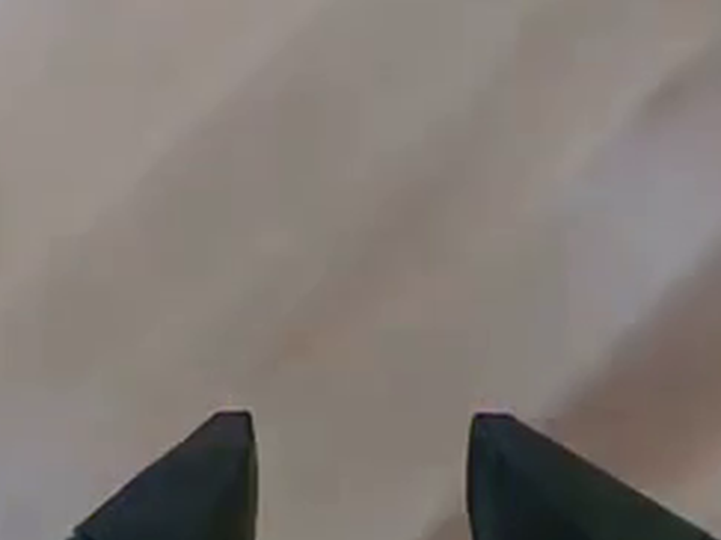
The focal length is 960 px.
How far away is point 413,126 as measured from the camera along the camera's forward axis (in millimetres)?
288

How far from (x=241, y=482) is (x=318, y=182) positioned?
0.202 m

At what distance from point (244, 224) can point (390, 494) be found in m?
0.089

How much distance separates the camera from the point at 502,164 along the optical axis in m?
0.288

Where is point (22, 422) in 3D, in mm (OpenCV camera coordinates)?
(-100, 45, 276)

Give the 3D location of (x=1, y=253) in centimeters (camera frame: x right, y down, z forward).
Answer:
(-10.8, -0.5, 28.0)

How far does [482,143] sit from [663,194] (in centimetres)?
5.4

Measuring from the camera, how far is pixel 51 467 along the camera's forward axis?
10.82 inches

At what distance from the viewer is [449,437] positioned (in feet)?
0.916

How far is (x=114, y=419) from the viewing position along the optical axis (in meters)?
0.277

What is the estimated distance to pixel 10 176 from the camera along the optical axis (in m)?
0.283

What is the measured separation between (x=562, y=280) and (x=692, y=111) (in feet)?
0.207

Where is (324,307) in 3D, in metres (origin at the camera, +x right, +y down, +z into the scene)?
(-0.011, 0.011, 0.282)

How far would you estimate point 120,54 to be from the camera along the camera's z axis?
287mm

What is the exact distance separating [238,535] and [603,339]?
0.216m

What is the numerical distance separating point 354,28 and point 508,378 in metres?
0.113

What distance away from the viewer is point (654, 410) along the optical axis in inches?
11.09

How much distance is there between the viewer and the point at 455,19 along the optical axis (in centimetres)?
29.2
